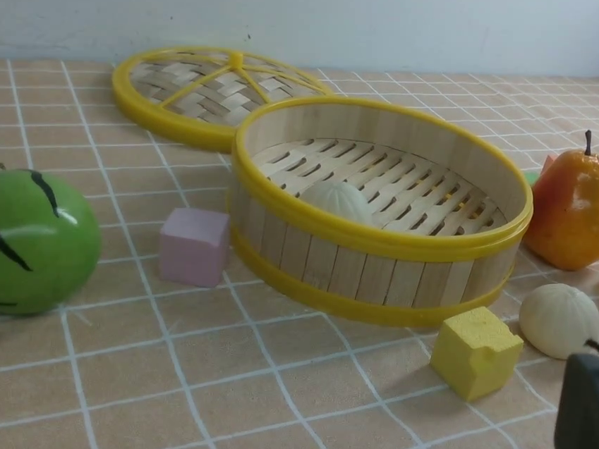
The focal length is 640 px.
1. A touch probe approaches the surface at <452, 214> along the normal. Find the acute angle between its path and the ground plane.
87 deg
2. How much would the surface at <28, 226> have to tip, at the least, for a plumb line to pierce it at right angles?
44 deg
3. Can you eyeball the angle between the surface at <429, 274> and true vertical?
3 deg
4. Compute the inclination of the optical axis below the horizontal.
31 deg
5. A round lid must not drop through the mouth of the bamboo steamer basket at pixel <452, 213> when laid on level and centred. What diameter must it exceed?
8.4 inches
